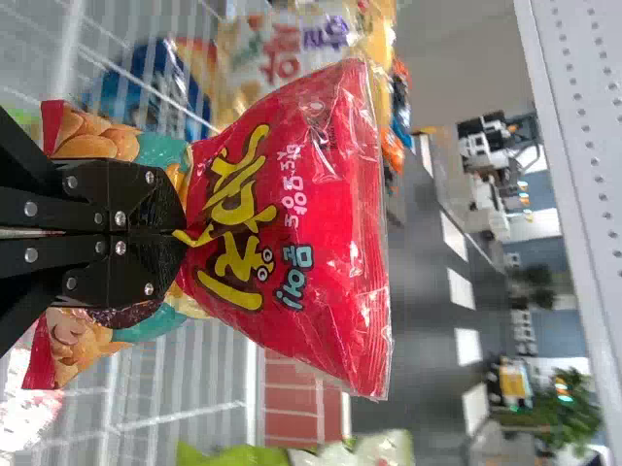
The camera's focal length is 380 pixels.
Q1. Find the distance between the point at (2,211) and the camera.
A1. ~0.094 m

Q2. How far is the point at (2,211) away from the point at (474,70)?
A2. ~2.202 m

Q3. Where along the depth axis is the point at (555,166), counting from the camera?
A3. ~0.336 m

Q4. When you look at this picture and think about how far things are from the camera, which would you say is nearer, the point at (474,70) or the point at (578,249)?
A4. the point at (578,249)

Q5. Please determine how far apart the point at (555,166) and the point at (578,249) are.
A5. ~0.077 m

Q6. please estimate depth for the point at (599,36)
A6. ~0.343 m

